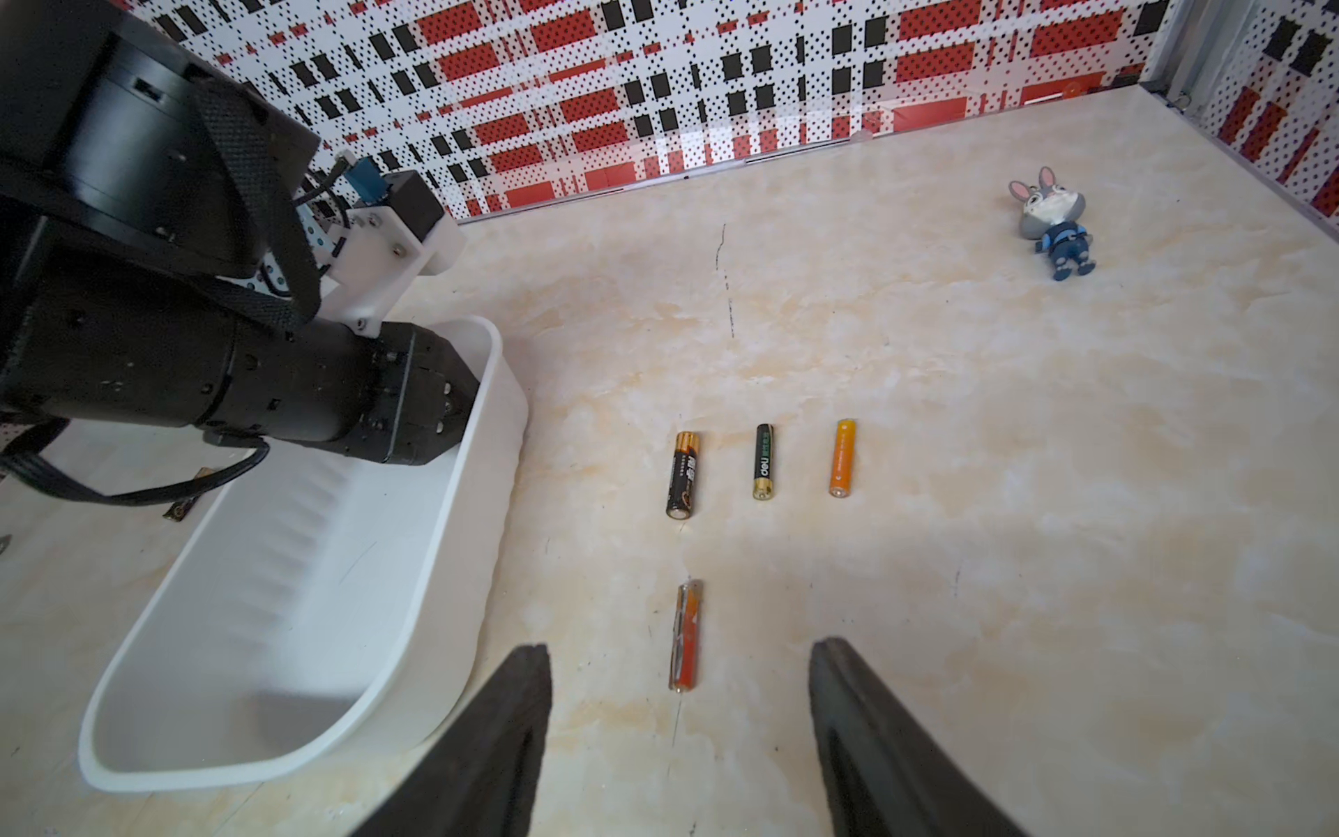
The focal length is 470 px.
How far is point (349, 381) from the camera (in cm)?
22.9
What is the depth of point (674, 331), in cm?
37.2
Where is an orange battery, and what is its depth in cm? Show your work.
Position in the image: (844, 451)
Edges: (838, 497), (848, 419)
Size in the image = √((848 - 838)² + (497 - 419)²) = 79 px
True size ≈ 4.4 cm
Distance = focal length × true size / size in the image = 470 × 4.4 / 79 = 26.2 cm
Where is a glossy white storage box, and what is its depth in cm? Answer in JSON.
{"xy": [295, 652], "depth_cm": 27.6}
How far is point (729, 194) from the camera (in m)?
0.480
